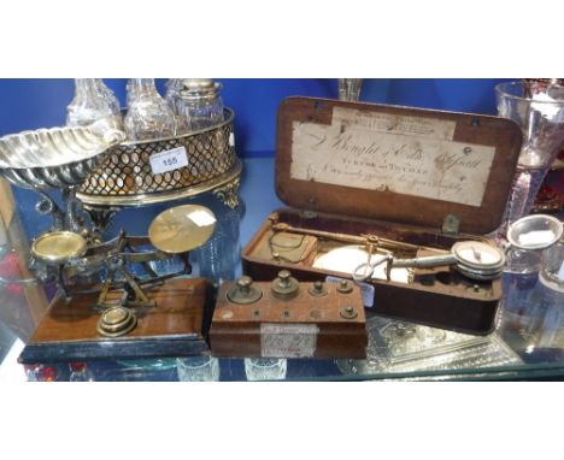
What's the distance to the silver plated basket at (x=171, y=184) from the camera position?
0.671m
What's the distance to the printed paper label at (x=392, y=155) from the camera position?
0.634m
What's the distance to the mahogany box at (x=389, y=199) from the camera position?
0.648m
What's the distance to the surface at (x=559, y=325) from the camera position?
0.591m
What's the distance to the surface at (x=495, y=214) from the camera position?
0.619m
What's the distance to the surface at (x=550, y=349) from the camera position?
0.565m
